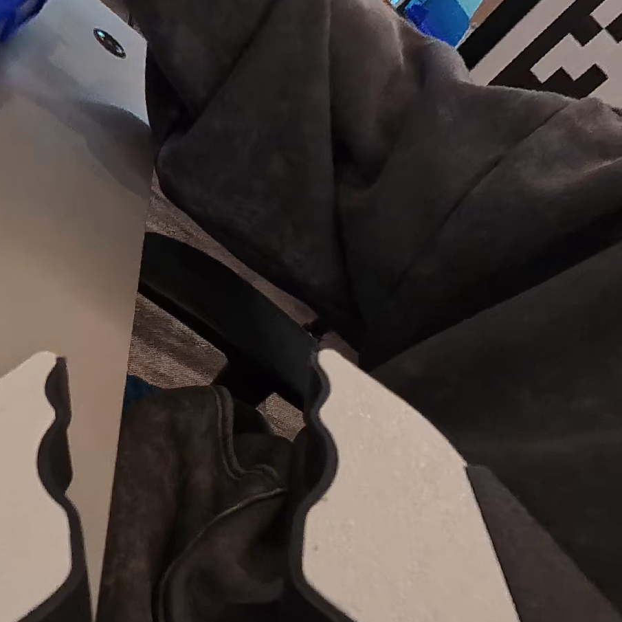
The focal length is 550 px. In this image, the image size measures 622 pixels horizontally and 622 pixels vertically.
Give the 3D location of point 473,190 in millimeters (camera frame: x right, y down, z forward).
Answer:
(94, -71, 395)

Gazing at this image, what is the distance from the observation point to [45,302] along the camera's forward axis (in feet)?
0.89

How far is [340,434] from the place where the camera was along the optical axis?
0.10 m

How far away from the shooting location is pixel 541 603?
0.07 meters

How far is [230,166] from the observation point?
0.41 metres

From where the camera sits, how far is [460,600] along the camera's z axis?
0.07 m

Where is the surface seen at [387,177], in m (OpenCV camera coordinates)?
(0.045, -0.085, 0.411)

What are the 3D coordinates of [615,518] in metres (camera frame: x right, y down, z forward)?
(0.127, 0.093, 0.261)

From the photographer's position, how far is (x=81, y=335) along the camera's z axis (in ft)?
0.91

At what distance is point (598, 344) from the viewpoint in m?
0.33

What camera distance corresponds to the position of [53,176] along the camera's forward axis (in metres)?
0.34

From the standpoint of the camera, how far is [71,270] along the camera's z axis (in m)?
0.30
